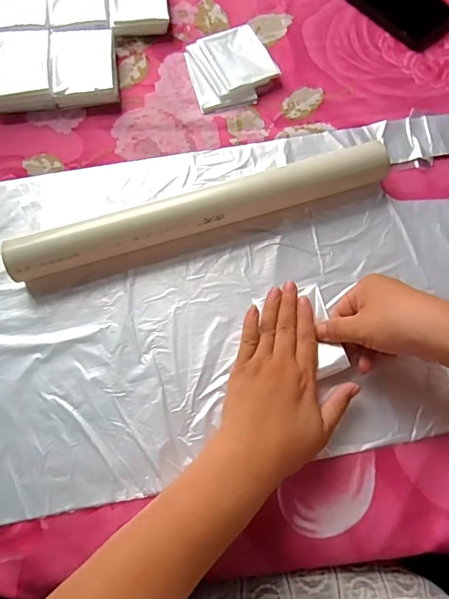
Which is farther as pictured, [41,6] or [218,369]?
[41,6]

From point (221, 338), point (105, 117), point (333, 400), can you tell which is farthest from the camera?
point (105, 117)

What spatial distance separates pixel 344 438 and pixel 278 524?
0.083m

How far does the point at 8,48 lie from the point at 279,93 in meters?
0.295

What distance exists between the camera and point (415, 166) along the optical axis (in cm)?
42.9

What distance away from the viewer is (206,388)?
0.382 m

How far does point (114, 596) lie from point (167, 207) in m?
0.273

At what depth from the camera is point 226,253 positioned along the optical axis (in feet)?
1.346

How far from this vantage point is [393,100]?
447 mm

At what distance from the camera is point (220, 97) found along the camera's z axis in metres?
0.447

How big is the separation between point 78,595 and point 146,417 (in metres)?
0.127

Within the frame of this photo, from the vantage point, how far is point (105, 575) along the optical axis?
27.6 cm

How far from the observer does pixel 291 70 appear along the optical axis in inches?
18.18

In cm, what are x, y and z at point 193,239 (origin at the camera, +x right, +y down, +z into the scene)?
(-2.9, -5.7, 40.2)

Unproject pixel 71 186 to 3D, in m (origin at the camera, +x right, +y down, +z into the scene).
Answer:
(-0.154, -0.115, 0.430)

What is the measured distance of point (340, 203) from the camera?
0.420 m

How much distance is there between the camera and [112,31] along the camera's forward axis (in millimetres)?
453

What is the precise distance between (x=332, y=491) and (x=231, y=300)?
0.572ft

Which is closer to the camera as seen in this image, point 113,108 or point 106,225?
point 106,225

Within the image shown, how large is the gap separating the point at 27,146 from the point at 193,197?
20.0 centimetres

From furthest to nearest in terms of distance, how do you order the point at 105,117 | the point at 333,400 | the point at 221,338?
the point at 105,117 → the point at 221,338 → the point at 333,400

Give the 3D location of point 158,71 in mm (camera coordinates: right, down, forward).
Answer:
(-74, -255, 461)

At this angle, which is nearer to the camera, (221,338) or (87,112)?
(221,338)
